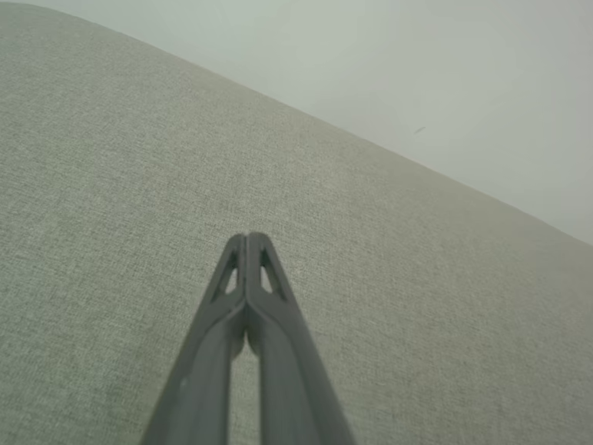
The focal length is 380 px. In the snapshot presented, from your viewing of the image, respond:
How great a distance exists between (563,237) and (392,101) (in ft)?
1.01

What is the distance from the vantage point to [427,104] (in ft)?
2.08

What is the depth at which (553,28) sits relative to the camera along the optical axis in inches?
22.52

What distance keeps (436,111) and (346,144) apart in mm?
298

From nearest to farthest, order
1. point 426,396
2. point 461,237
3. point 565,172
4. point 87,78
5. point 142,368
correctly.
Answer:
point 142,368, point 426,396, point 87,78, point 461,237, point 565,172

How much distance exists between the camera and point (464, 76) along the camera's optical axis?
0.61 metres

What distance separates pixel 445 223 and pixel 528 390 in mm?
155

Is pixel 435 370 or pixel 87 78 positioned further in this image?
pixel 87 78

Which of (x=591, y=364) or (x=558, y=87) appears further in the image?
(x=558, y=87)

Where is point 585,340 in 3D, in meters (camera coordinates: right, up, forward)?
(0.233, -0.095, 0.324)

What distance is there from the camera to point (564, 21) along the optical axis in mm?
567

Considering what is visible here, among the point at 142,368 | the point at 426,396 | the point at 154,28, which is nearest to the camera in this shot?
the point at 142,368

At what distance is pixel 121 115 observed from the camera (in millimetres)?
262

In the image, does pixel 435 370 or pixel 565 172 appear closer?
pixel 435 370

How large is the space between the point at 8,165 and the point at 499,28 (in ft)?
2.10

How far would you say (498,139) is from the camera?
0.67 metres

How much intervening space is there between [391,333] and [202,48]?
0.53 meters

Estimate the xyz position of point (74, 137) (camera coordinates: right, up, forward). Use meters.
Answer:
(-0.142, 0.056, 0.223)

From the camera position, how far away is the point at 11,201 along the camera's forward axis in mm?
173

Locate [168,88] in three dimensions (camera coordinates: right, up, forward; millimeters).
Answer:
(-116, 122, 329)

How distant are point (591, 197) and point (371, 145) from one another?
528mm

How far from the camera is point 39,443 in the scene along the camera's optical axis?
118 mm

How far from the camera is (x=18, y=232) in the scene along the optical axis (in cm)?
16.4
